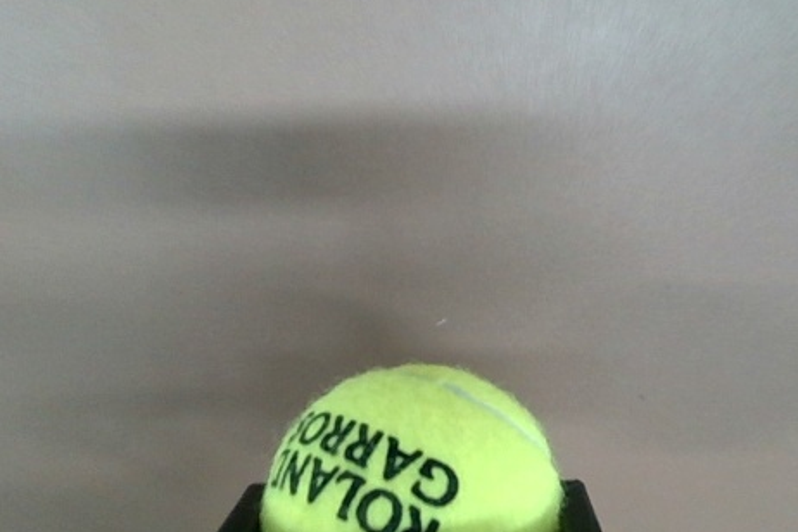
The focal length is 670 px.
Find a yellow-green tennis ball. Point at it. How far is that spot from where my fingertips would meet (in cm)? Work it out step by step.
Where the fingertips would meet: at (415, 510), depth ≈ 16.4 cm
Yellow-green tennis ball: at (411, 506), depth ≈ 12.0 cm
Ahead = object depth - fingertip depth = 12.0 - 16.4 = -4.4 cm
Right of the fingertips ≈ 0.2 cm
Down from the fingertips ≈ -1.7 cm
Distance = √(ahead² + right² + down²) = √((-4.4)² + 0.2² + (-1.7)²) = 4.7 cm
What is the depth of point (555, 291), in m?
0.25
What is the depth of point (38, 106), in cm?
23.3
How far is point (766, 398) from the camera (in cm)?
25.5
